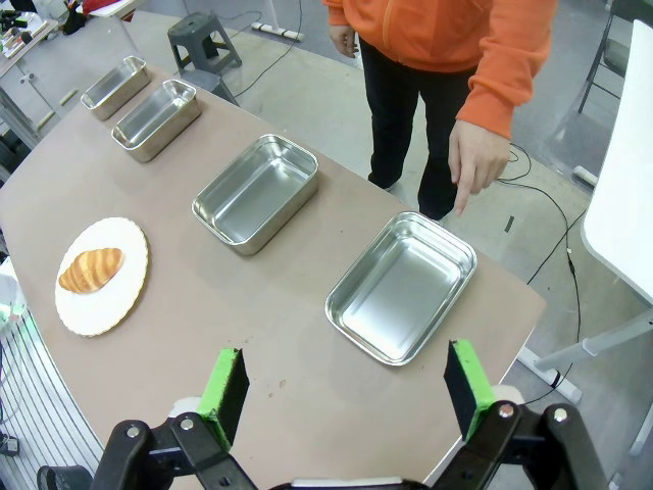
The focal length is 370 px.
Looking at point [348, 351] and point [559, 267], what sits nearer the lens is point [348, 351].
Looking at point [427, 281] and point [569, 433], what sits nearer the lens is point [569, 433].
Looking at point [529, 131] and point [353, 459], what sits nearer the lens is point [353, 459].
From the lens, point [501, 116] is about 18.2 inches away.
